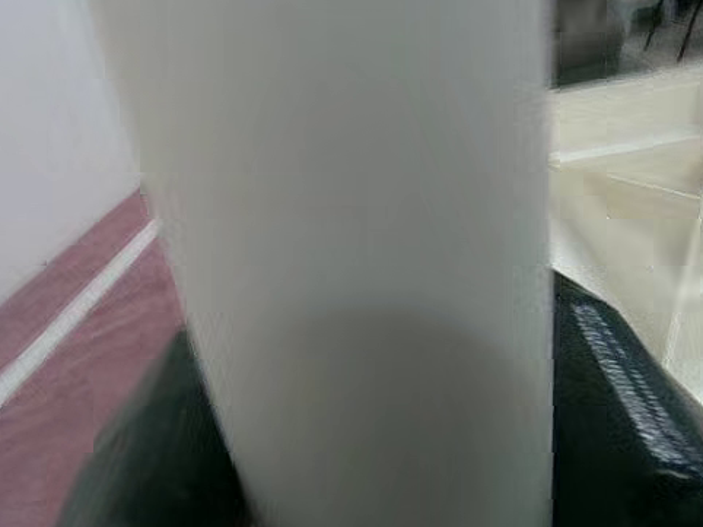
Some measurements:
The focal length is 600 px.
[request] Seen from the camera, which is farther off, pixel [82, 370] or pixel [3, 447]?
[reply] pixel [82, 370]
[request] Looking at this photo, what's the depth of pixel [238, 463]?
[reply] 6.2 cm
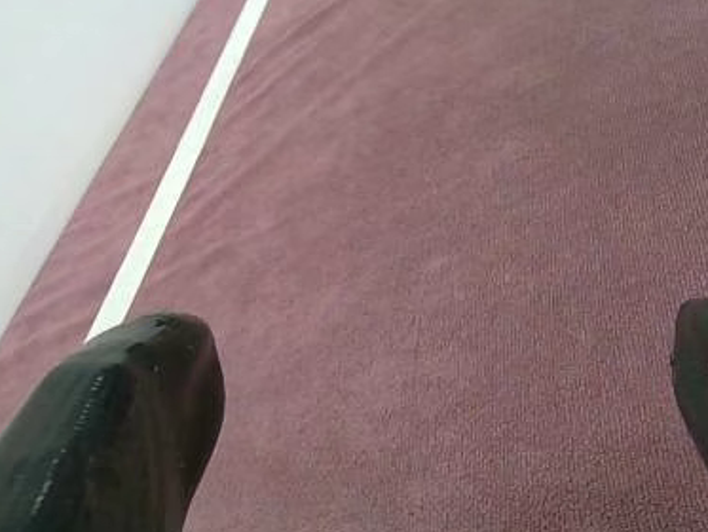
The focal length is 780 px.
[request] Seen from the camera, which is farther off, pixel [371, 441] or pixel [543, 50]?
[reply] pixel [543, 50]
[request] Looking at this photo, what's the depth of pixel [663, 132]?
[reply] 27.3 cm
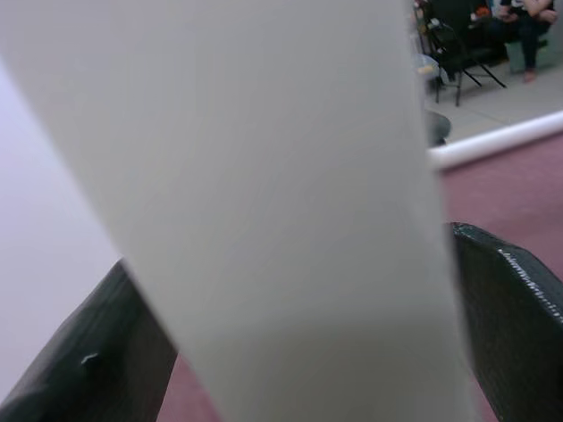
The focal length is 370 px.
[request] Looking at this photo, what's the depth of pixel [273, 211]?
[reply] 6.1 cm
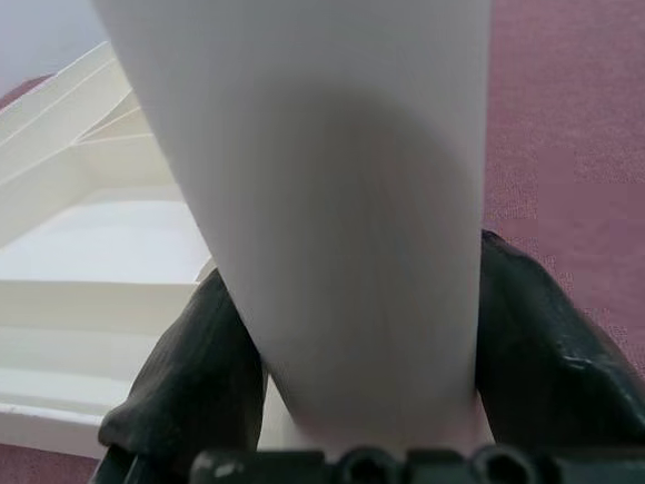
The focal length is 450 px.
[request] Looking at this photo, what's the depth of pixel [639, 157]?
[reply] 22.2 cm
